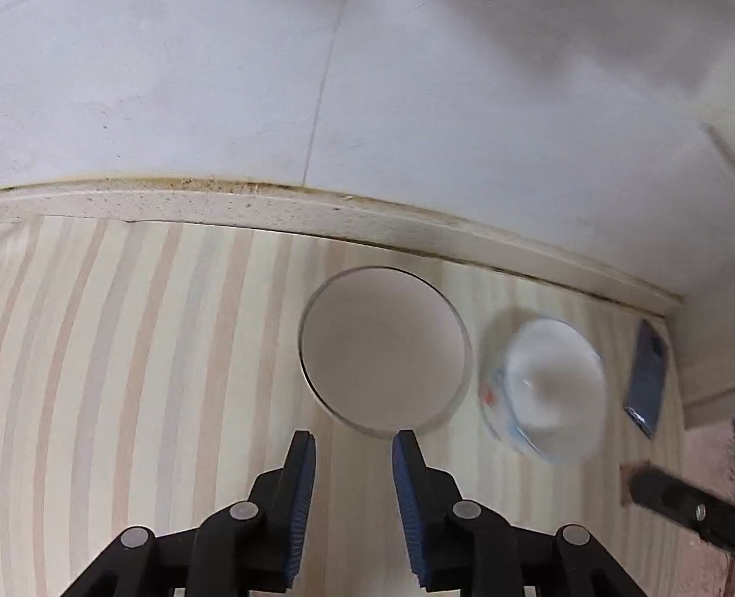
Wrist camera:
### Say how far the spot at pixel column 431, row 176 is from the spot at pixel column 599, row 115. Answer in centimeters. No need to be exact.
~14 cm

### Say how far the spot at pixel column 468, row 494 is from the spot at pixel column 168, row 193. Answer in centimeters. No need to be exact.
~34 cm

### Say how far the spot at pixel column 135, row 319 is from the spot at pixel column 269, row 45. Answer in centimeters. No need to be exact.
~22 cm

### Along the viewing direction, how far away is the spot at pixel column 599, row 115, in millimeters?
Maybe 191 mm.

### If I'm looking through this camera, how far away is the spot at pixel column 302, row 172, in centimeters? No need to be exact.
I'd say 27 cm.

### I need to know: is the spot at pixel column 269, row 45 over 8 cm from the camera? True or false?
true

